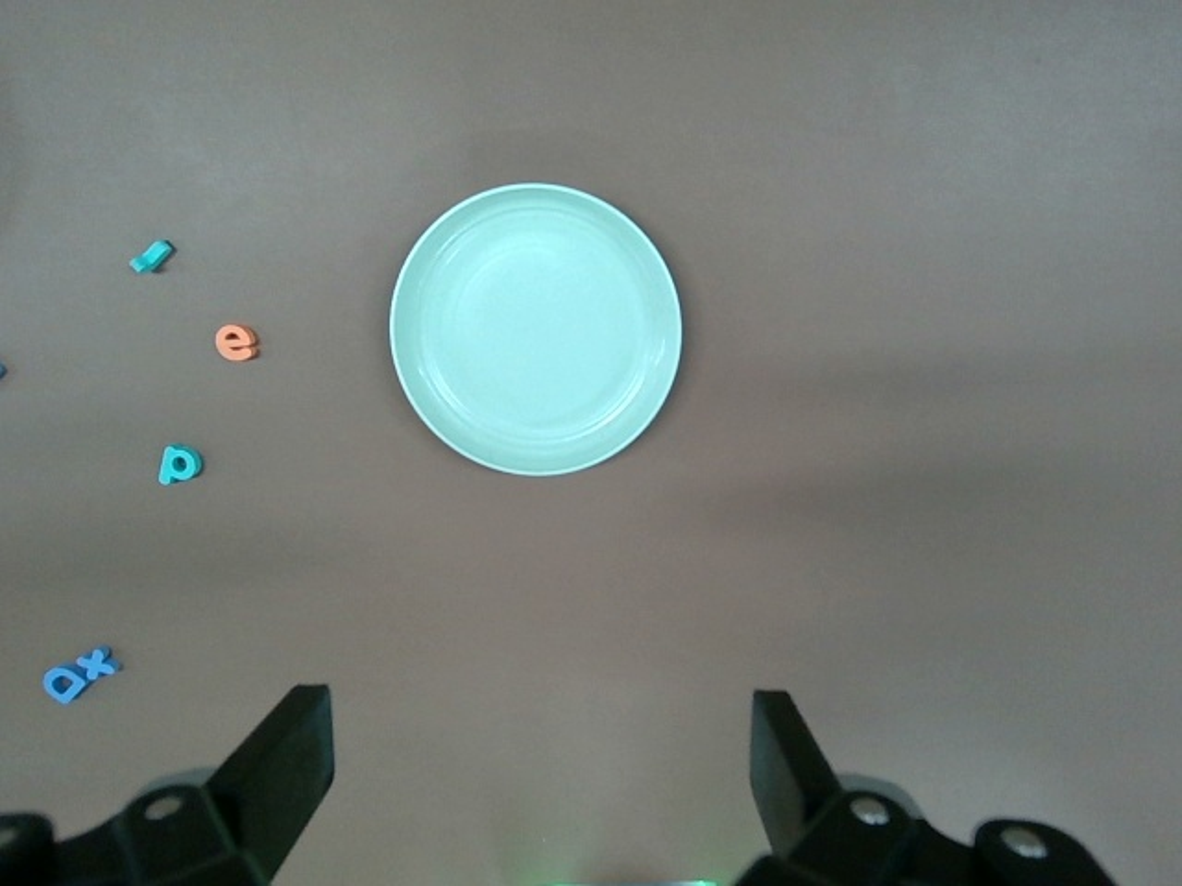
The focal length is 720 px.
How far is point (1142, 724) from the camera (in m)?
0.61
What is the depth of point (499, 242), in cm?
48.8
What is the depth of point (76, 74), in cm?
46.3
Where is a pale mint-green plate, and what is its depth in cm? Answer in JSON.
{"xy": [536, 314], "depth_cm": 50.3}
